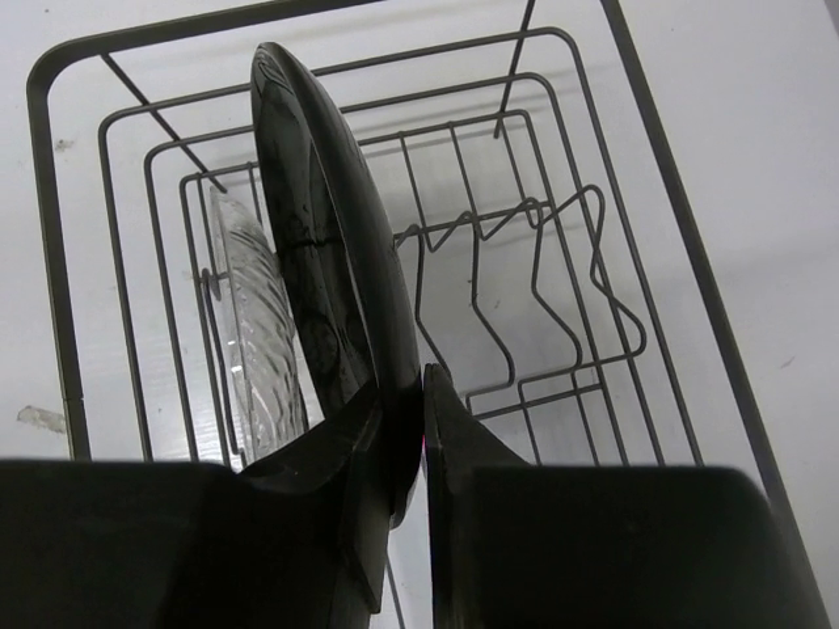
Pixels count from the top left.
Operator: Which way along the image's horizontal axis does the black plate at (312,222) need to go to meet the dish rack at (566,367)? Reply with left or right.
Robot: right
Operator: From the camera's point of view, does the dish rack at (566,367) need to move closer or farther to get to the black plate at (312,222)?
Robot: closer
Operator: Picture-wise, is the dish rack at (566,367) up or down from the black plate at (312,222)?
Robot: down
